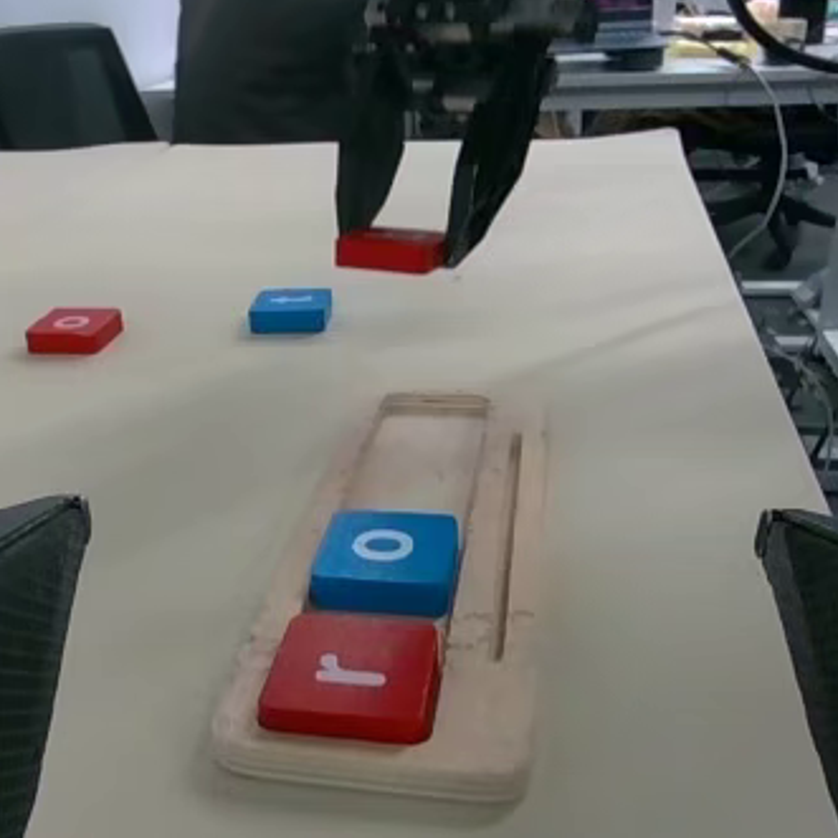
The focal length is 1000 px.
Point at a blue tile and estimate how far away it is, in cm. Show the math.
Position in the image: (289, 310)
Edge pixels: (249, 312), (330, 312)
Size in the image = 330 - 249 = 81 px
True size ≈ 3.3 cm
Depth = focal length · true size / size in the image = 1000 · 3.3 / 81 = 40.7 cm
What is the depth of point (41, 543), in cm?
8.7
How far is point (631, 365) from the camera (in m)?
0.348
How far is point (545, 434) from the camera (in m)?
0.296
